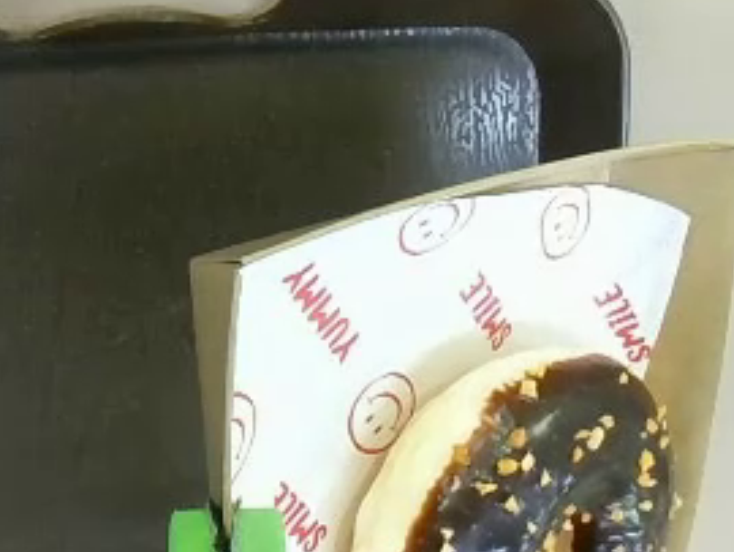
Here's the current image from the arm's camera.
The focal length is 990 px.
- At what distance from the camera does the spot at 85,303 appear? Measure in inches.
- 11.5 inches
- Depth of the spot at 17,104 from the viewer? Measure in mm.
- 272 millimetres
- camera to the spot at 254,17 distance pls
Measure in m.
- 0.275 metres
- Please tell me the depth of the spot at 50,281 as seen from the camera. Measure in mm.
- 288 millimetres
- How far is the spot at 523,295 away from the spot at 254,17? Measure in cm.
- 14.1 centimetres
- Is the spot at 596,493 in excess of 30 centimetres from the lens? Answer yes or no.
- no
